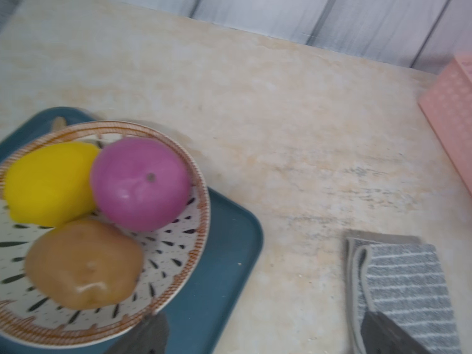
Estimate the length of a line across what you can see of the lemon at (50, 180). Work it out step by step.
Physical span ≈ 7.2 cm
Opposite edges: (47, 226), (53, 144)
Span in the image = √((53 - 47)² + (226 - 144)²) = 82 px
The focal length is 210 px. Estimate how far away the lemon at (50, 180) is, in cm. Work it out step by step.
Distance from the camera = focal length × physical span / span in the image = 210 × 7.2 / 82 = 18.4 cm
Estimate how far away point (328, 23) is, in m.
0.399
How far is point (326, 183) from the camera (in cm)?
30.1
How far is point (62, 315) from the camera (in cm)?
18.1
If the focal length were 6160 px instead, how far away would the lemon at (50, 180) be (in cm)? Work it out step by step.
Distance from the camera = focal length × physical span / span in the image = 6160 × 7.2 / 82 = 540.9 cm
